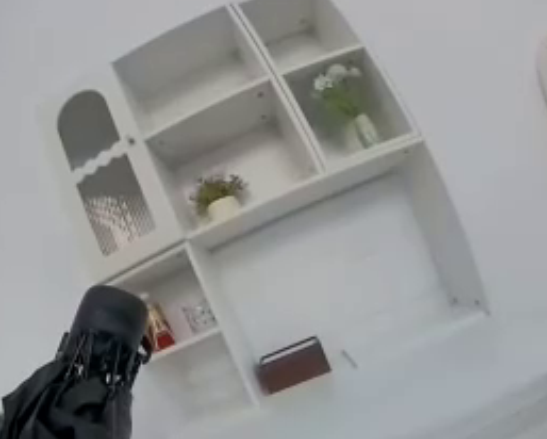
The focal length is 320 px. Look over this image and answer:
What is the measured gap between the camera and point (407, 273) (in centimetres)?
105.0

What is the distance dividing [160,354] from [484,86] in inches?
59.23

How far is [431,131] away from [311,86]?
461mm

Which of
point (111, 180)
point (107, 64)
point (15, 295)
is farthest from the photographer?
point (15, 295)

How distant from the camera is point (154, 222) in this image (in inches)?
33.71

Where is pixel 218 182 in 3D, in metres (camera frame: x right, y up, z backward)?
(-0.163, 0.115, -0.989)

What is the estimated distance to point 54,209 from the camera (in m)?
1.16

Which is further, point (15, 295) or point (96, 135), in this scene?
point (15, 295)

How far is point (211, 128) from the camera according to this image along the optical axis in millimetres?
1044

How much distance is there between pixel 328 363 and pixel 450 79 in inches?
44.71

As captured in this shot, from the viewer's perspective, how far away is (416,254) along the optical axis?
1.06m

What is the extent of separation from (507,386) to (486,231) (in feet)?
2.53

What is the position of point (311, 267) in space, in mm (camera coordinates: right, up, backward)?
(128, -154, -1064)

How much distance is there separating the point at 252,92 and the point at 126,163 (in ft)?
1.34

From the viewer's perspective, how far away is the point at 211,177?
99.8 cm

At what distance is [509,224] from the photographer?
1.08m

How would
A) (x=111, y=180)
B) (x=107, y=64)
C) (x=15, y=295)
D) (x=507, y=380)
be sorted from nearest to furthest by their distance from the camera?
1. (x=507, y=380)
2. (x=111, y=180)
3. (x=107, y=64)
4. (x=15, y=295)

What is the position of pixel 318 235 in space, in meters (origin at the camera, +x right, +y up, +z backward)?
(0.148, -0.050, -1.087)

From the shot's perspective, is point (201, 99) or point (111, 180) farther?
point (201, 99)

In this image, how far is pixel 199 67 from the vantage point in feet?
3.95

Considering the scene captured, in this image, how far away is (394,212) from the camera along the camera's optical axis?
1.10 metres

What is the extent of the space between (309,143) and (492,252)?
755 mm

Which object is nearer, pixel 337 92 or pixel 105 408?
pixel 105 408
